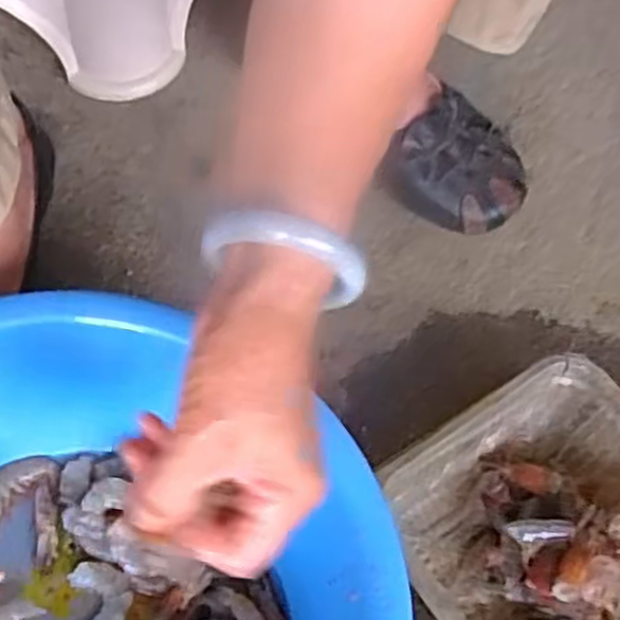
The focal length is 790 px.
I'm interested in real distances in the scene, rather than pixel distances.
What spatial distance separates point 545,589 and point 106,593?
254 mm

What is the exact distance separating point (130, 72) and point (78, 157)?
0.086 meters

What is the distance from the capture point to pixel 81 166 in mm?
607

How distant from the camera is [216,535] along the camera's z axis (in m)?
0.306

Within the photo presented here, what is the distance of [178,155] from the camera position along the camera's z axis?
0.620 metres

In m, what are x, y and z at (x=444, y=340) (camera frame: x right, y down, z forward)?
(0.092, 0.024, 0.563)

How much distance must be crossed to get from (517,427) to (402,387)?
0.262 feet

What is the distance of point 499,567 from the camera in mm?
462

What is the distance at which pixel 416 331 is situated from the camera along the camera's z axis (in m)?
0.568

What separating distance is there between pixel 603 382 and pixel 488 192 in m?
0.177

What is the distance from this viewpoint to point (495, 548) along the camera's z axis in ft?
1.545

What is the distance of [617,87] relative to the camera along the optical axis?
678 mm

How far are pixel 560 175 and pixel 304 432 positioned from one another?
407 mm

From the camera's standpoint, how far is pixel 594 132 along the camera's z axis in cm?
65.7

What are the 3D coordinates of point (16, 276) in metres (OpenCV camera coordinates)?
(-0.186, -0.020, 0.491)

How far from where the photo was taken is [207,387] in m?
0.295

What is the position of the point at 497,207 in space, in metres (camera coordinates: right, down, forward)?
(0.131, -0.068, 0.595)
